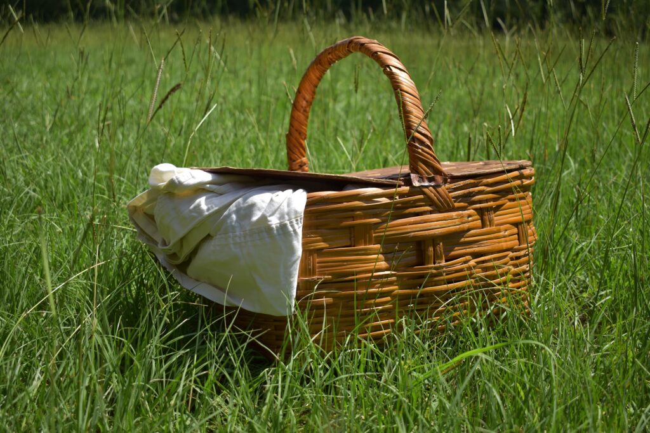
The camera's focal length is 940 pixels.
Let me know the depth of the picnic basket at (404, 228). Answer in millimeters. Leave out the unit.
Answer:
1016
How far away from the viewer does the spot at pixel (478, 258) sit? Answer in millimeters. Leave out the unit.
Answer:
1069
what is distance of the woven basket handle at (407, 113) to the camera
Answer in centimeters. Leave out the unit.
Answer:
103.5
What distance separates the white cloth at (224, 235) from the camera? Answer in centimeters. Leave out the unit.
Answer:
98.6
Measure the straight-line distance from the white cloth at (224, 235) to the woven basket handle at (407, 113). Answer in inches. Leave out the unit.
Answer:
9.5
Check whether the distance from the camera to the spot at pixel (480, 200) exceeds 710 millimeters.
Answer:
yep
